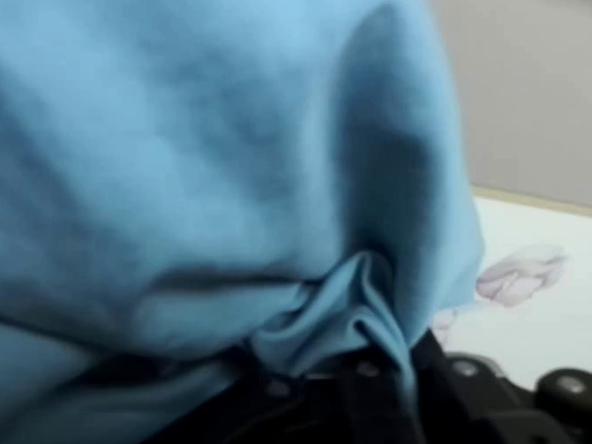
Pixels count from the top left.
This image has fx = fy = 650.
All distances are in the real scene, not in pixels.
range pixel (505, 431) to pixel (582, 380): 3.1 cm
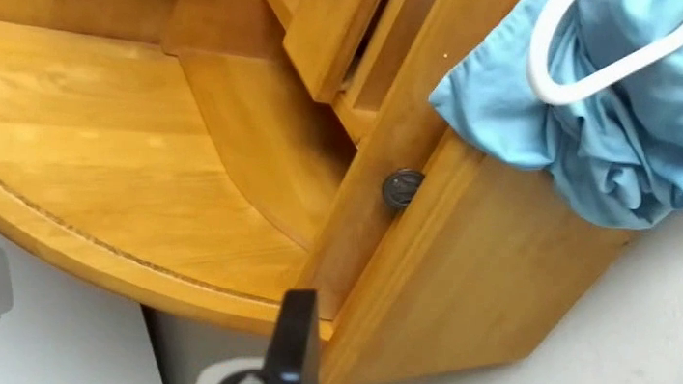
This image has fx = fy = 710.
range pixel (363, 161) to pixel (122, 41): 38.8 cm
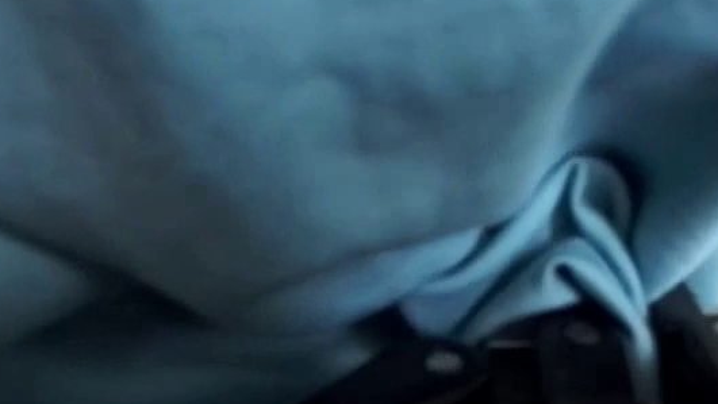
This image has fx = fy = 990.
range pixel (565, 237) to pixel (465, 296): 1.6 cm
